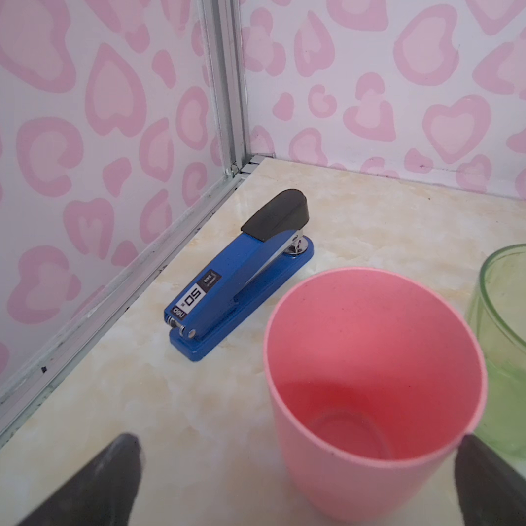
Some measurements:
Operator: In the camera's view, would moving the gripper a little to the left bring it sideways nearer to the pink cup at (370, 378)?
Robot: no
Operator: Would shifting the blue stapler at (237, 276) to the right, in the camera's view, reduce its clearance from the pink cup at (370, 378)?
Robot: yes
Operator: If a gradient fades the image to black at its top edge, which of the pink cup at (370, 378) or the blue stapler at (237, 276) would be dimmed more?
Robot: the blue stapler
